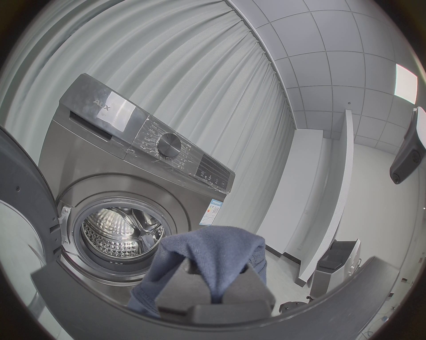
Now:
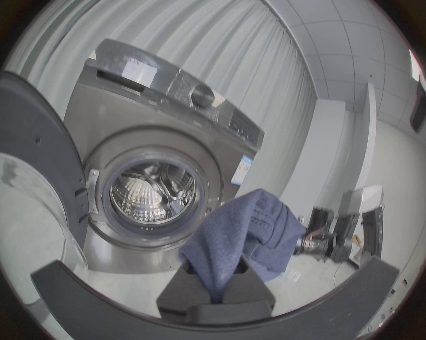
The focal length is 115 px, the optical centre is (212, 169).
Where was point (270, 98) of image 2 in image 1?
[249, 131]
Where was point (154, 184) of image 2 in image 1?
[126, 217]
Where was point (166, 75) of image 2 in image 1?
[135, 122]
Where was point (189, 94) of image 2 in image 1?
[155, 143]
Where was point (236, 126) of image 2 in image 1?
[204, 172]
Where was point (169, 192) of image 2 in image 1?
[142, 225]
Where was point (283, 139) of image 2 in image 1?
[262, 169]
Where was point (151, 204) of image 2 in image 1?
[123, 235]
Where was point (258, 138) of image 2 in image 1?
[228, 181]
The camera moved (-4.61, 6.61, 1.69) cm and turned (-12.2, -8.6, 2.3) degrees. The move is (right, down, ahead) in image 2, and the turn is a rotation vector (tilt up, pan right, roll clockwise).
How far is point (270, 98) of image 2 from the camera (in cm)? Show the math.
Match in image 1: (249, 131)
Lens distortion: too large to triangulate
Estimated depth ≈ 106.0 cm
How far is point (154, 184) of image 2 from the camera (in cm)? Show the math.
Match in image 1: (126, 217)
Lens distortion: too large to triangulate
Estimated depth ≈ 57.9 cm
